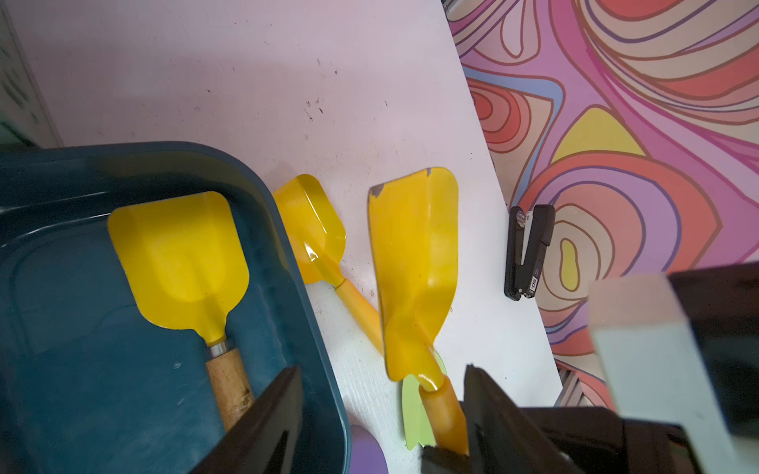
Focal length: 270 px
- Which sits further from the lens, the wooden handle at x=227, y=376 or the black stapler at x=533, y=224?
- the black stapler
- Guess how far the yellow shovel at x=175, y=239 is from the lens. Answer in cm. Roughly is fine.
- 18 centimetres
